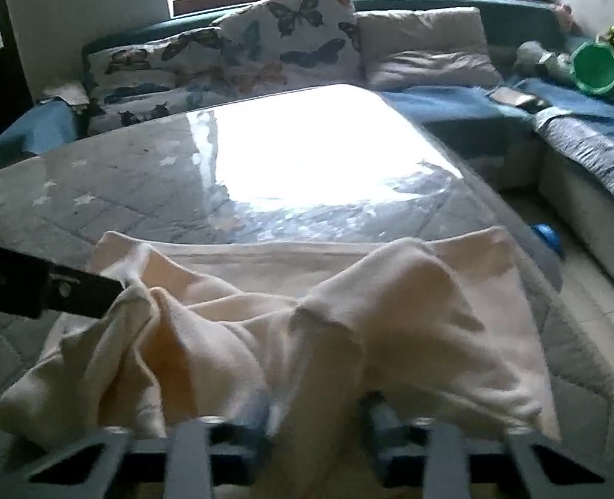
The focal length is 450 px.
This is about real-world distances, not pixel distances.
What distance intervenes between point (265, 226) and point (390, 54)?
1.67 metres

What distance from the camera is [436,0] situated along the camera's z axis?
1.78 metres

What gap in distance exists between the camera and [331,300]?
14.5 cm

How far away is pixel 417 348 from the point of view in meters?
0.17

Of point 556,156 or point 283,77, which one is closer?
point 556,156

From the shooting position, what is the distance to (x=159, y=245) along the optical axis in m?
0.31

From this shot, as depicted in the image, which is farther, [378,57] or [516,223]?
[378,57]

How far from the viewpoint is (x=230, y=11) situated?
67.77 inches

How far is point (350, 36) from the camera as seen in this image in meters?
1.71

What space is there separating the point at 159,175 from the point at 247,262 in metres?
0.20

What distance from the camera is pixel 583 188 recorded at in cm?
123.8

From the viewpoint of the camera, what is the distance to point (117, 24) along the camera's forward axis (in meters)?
1.73

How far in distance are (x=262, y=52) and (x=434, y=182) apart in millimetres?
1535

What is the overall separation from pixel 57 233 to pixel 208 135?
0.21 metres

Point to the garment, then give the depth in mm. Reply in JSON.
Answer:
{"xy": [376, 298], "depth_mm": 165}

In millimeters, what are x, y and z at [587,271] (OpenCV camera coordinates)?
(900, 49, 1223)

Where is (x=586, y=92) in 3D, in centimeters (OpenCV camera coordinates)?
(116.7, -69.7, 153.3)

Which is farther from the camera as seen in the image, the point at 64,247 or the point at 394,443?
the point at 64,247
